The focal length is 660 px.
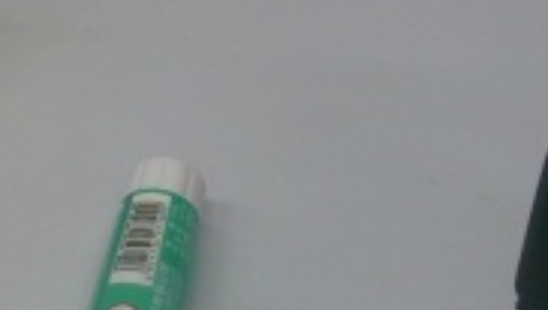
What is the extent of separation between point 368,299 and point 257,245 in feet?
0.118

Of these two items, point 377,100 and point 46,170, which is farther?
point 377,100

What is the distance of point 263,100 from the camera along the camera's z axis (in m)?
0.263

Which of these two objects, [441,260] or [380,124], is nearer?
[441,260]

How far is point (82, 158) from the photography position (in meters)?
0.234

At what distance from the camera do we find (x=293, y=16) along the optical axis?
312 mm

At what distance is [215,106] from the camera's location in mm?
259

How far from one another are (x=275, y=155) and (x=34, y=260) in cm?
9.2

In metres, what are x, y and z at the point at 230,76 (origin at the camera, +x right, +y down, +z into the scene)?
(-0.019, -0.033, 0.274)

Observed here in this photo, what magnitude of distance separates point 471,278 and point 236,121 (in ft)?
0.320

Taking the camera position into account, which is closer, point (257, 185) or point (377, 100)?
point (257, 185)

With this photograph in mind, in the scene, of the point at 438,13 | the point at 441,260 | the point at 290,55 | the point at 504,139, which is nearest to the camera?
the point at 441,260

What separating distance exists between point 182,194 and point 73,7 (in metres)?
0.170

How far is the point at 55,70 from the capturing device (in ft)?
0.902

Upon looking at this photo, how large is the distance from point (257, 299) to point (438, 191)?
7.4 centimetres

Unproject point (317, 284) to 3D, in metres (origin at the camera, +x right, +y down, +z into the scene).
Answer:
(0.012, 0.037, 0.199)

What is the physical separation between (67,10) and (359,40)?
14.1cm

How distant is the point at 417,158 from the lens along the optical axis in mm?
241

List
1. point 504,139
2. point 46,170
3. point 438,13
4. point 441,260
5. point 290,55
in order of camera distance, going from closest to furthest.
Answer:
1. point 441,260
2. point 46,170
3. point 504,139
4. point 290,55
5. point 438,13

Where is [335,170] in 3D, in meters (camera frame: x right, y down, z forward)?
(0.020, 0.005, 0.235)

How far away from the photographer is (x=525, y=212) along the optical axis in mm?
224

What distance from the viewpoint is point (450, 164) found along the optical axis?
0.786ft

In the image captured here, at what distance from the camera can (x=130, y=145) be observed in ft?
0.787
